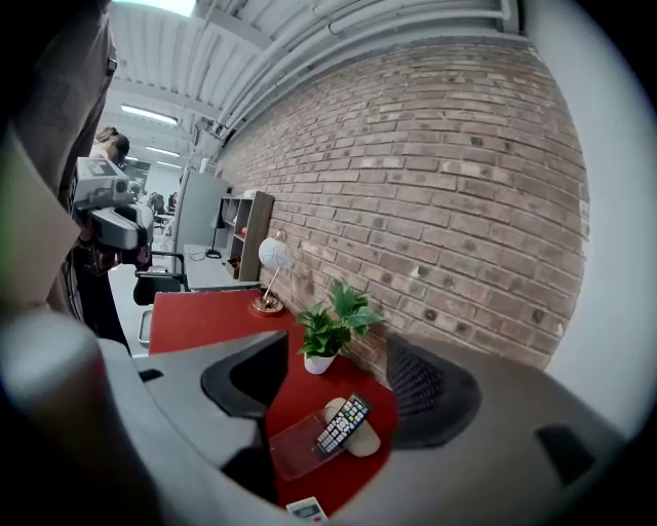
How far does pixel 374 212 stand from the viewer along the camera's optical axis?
0.550m

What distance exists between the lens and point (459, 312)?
361mm

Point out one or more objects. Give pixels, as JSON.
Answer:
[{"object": "clear holder", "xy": [292, 447]}, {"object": "remote control", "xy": [343, 421]}]

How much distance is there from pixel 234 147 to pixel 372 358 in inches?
133.41

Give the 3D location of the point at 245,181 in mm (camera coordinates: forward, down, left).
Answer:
(1409, -800, 922)

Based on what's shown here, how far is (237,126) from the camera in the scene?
223.4cm

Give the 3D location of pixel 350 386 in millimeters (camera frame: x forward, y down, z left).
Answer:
(409, 419, -56)

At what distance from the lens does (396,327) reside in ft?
1.556

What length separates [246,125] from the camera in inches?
73.97

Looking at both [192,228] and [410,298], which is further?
[192,228]

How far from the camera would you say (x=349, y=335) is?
0.486 metres

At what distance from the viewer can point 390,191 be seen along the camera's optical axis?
1.682ft

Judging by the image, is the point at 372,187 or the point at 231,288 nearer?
the point at 372,187

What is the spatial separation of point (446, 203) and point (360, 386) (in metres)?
0.644

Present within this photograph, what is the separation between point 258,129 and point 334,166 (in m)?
1.640

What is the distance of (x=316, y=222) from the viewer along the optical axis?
72.8 centimetres

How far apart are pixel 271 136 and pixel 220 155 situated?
3.550 m

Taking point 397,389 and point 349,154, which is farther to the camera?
point 349,154
